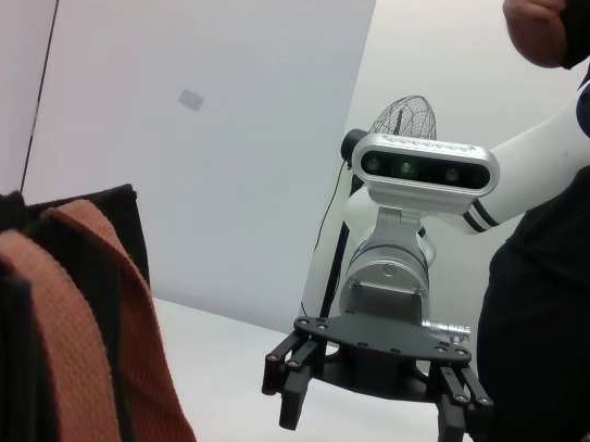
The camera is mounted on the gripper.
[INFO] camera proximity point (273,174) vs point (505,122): Point (273,174).
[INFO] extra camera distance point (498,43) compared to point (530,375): 109.8 cm.
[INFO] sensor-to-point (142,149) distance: 85.3 cm.
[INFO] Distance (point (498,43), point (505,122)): 24.1 cm.
